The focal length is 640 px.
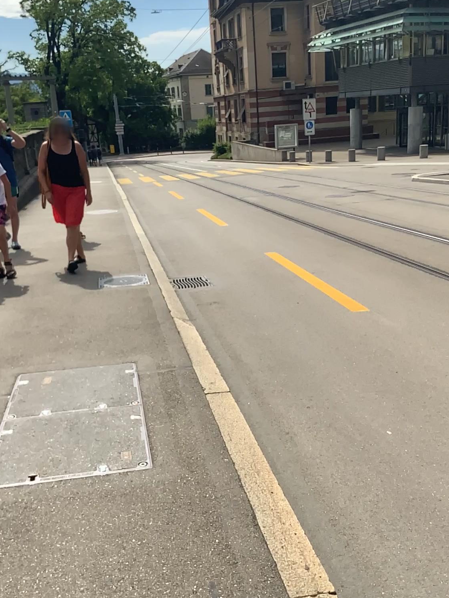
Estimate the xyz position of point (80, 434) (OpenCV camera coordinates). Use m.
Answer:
(-0.71, 0.67, 3.20)

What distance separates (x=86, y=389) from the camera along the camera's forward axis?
3.75m

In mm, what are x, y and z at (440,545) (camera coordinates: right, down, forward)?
(781, 892, 2351)

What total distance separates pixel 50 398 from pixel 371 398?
1.81 meters

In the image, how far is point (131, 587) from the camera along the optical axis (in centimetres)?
210

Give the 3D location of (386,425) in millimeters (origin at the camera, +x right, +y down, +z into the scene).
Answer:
(832, 651, 3322)

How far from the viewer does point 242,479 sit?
8.93 ft

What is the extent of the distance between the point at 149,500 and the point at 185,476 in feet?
0.75

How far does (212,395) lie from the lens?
3595mm

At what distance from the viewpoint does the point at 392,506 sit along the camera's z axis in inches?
103

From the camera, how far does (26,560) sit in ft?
7.40

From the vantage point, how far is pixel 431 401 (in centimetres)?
359

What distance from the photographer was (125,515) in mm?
2500

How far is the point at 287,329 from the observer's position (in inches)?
194

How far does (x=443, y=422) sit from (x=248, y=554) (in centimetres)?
151
